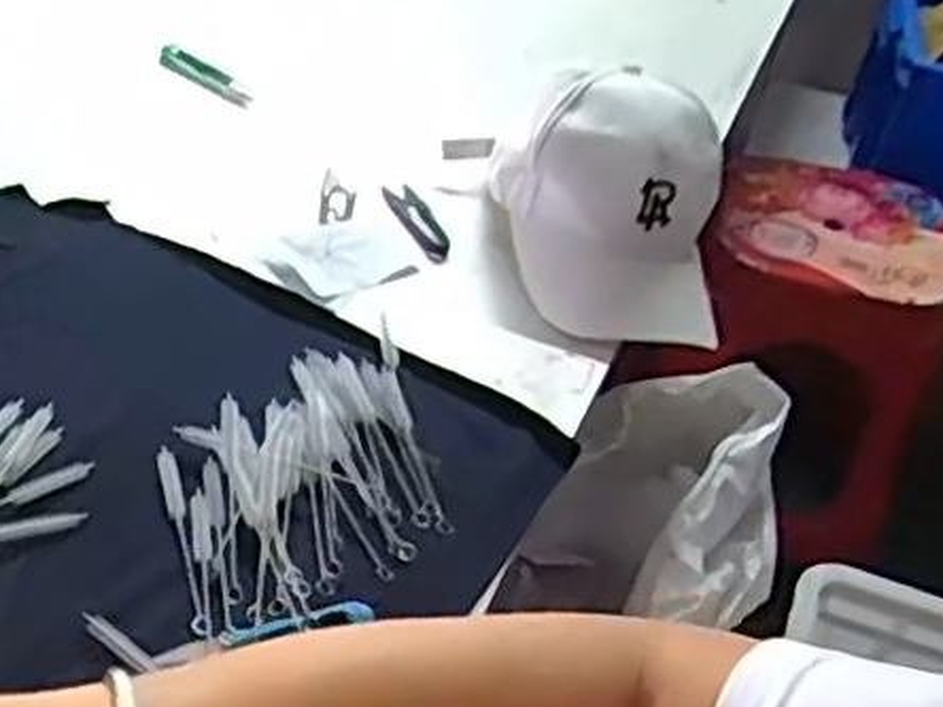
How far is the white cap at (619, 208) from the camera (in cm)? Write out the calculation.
Endpoints: (605, 69), (605, 342)
Actual size: about 20.5 cm
Size in pixels = 342 - 69 = 273 px
Focal length: about 1200 px
Depth = focal length * actual size / size in pixels = 1200 * 20.5 / 273 = 90.1 cm
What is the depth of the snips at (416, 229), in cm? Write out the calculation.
Endpoints: (383, 186), (442, 263)
Actual size: about 7.5 cm
Size in pixels = sqrt((442 - 383)^2 + (263 - 186)^2) = 97 px
Depth = focal length * actual size / size in pixels = 1200 * 7.5 / 97 = 92.8 cm
